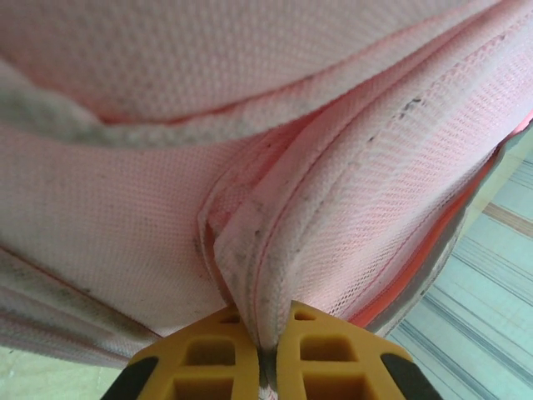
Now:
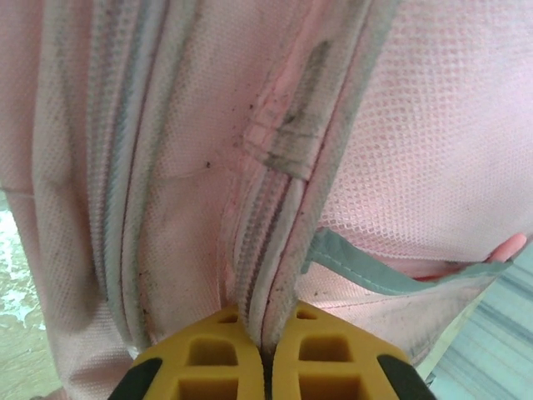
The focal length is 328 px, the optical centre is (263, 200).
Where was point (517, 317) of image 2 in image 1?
[428, 332]
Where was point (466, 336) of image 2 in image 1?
hidden
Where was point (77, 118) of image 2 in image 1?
out of view
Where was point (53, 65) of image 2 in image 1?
out of view
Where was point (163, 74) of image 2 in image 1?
out of view
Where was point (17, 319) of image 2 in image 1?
out of view
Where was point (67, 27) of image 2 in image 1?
out of view
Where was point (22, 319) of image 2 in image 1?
out of view
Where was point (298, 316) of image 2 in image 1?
on the gripper
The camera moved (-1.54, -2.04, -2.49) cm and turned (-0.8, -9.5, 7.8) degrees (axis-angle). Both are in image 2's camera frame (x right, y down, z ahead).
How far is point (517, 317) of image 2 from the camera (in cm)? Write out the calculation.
Same point in image 1: (428, 332)
Lens distortion: small
Corrected for the turn = (428, 332) rotated by (0.8, 9.5, -7.8) degrees = (521, 311)
Shift in y = 311 - 317 = -6 px, too small to triangulate
Estimated depth ≈ 60.5 cm
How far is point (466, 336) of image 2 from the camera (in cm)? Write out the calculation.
Same point in image 1: hidden, so can't triangulate
Estimated depth ≈ 65.5 cm
